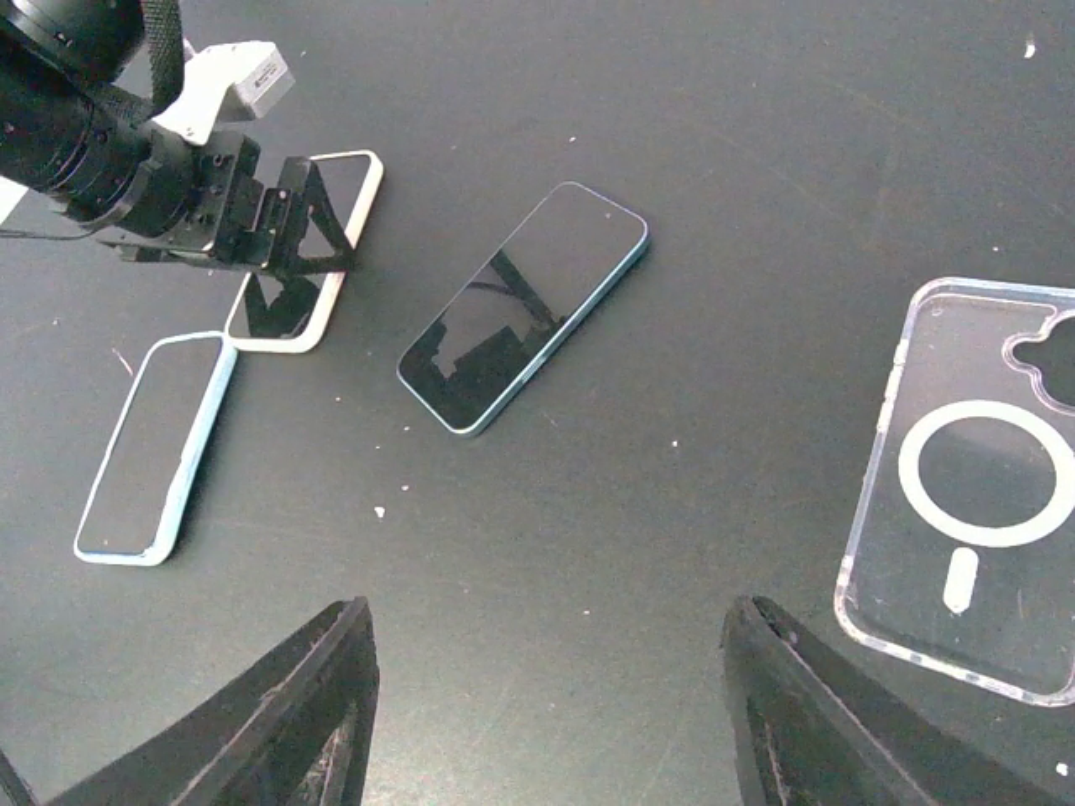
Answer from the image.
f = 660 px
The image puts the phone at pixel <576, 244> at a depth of 35.1 cm.
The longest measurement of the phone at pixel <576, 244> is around 14.7 cm.
